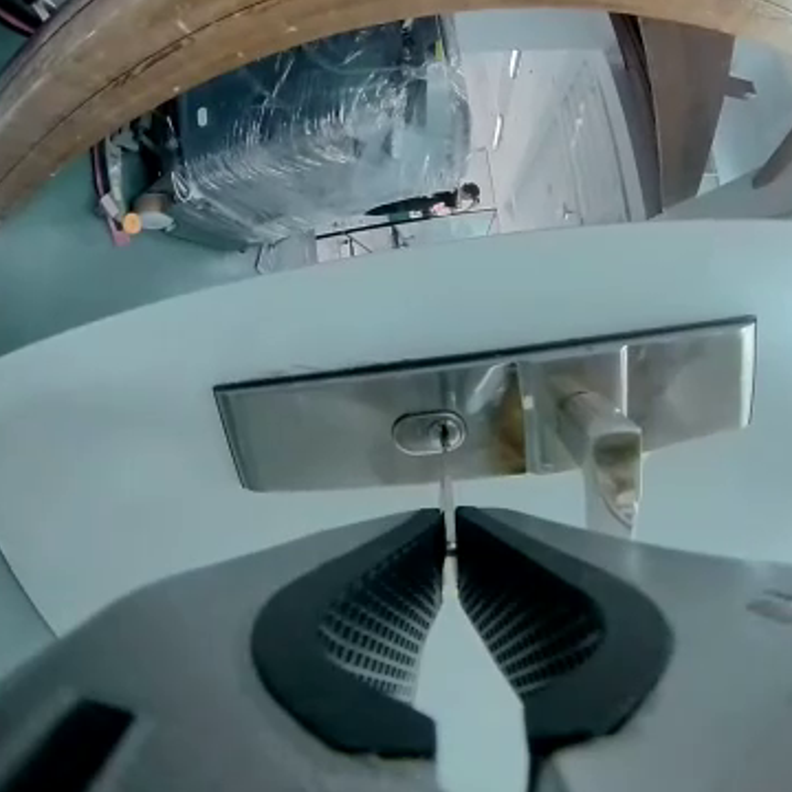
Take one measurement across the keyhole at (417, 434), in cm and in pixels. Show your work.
Real span ~ 3.6 cm
Edges: (392, 437), (464, 430)
Apparent span = sqrt((464 - 392)**2 + (437 - 430)**2) = 72 px
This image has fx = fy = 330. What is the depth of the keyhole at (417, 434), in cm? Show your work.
Depth = focal length * real span / apparent span = 330 * 3.6 / 72 = 16.5 cm
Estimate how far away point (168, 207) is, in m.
0.806
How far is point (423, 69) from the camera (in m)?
0.610
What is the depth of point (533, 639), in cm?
7.1
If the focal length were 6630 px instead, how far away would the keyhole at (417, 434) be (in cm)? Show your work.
Depth = focal length * real span / apparent span = 6630 * 3.6 / 72 = 331.5 cm
